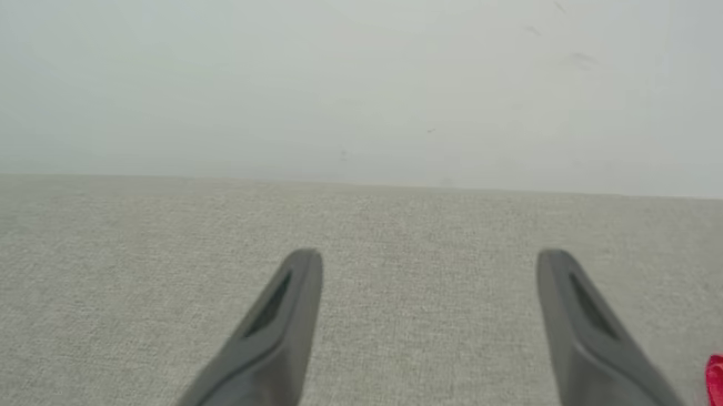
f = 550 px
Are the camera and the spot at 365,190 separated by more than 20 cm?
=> Yes.
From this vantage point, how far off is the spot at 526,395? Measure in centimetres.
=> 25.7 cm.
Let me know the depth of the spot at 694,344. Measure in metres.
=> 0.278 m.
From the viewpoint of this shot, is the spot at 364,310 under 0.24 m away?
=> No.
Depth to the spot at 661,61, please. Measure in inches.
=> 21.9 in.
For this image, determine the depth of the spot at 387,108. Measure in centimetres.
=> 64.3 cm.
